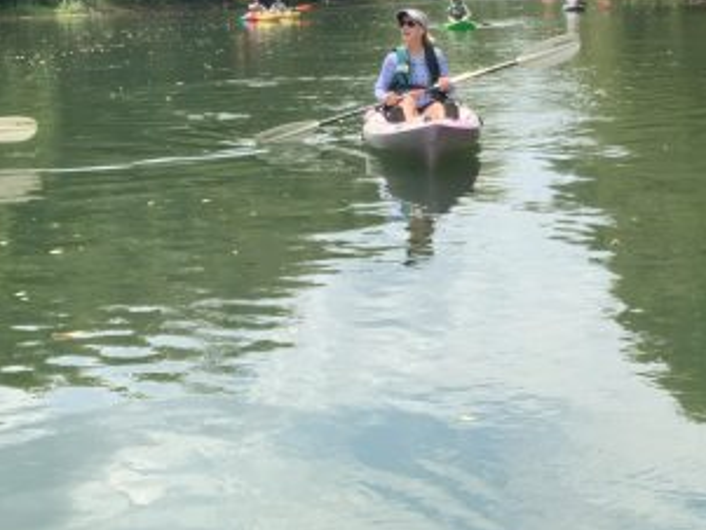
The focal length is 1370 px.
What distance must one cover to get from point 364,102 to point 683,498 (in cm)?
1362

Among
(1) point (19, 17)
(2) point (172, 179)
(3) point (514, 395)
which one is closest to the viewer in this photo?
(3) point (514, 395)

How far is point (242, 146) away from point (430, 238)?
5.11 metres

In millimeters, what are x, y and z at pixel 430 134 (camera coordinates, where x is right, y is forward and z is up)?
(688, 12104, 1156)

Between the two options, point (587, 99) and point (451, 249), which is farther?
point (587, 99)

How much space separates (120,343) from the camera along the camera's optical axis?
717 centimetres

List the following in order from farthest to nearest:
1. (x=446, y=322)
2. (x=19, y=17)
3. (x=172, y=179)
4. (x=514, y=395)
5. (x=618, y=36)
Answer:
(x=19, y=17)
(x=618, y=36)
(x=172, y=179)
(x=446, y=322)
(x=514, y=395)

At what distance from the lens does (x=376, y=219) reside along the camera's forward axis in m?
10.3

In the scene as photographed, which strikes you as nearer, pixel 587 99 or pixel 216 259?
pixel 216 259

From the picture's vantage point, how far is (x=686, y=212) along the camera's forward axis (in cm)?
995

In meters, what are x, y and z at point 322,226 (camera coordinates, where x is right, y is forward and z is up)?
(-0.22, 10.06, 0.29)

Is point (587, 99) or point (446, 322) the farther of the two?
point (587, 99)

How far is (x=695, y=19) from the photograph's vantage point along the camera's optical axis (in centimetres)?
3454

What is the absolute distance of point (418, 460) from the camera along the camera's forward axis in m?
5.45

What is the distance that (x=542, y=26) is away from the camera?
35.1m

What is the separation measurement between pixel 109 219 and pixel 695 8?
3366cm

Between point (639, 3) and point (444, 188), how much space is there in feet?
118

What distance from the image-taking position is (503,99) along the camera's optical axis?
18.1 m

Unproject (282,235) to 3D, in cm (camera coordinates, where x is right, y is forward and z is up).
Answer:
(-50, 973, 21)

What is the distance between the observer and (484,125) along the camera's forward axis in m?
15.5

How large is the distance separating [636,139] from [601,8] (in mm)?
31667

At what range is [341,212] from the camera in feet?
34.9

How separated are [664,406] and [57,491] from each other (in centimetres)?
257
